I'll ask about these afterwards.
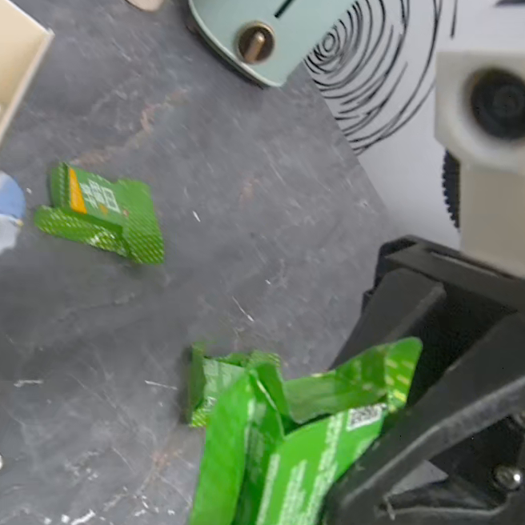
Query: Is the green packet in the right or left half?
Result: left
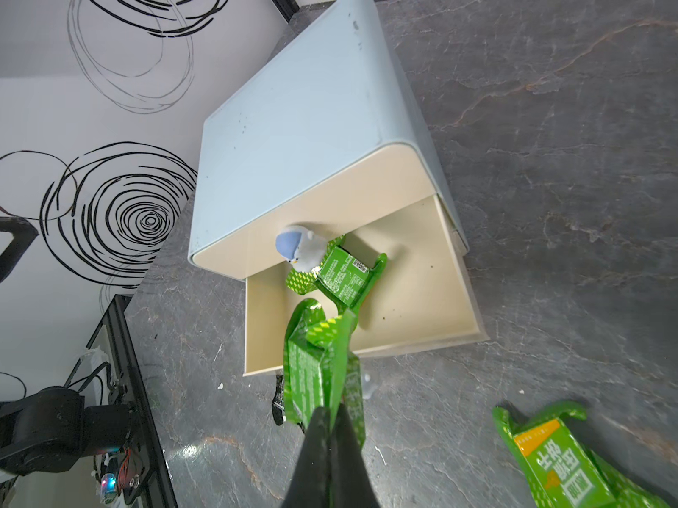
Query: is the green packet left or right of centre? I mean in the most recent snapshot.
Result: right
